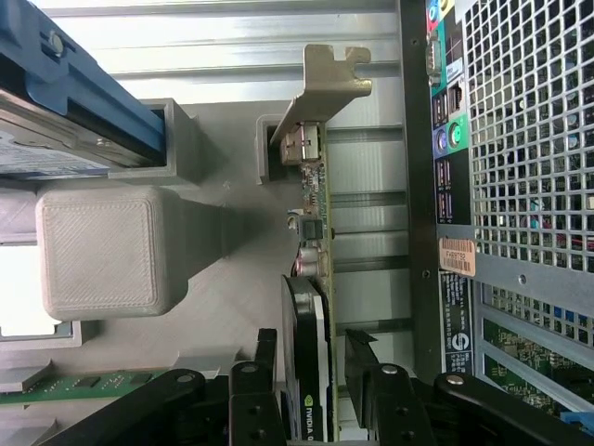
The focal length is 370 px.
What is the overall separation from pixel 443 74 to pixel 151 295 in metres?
0.180

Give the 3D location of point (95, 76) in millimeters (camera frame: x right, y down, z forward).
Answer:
(-57, -43, 103)

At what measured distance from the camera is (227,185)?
0.708 ft

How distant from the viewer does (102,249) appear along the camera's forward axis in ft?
0.250

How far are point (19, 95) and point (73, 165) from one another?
0.097 metres

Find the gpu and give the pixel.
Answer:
[313,233]

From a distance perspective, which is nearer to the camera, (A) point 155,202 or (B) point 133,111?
(A) point 155,202

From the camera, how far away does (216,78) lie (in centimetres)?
22.0

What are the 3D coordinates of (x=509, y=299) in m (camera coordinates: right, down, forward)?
(0.105, 0.036, 0.178)

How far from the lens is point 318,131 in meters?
0.144

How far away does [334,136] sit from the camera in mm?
222

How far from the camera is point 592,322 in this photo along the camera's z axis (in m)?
0.112

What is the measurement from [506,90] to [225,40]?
0.523 ft

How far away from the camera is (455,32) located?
0.569 ft

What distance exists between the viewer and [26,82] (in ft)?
0.261

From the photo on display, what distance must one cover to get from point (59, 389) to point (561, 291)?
23.6 centimetres

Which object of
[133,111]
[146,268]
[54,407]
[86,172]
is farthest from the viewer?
[54,407]

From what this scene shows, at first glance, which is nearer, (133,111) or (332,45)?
(133,111)
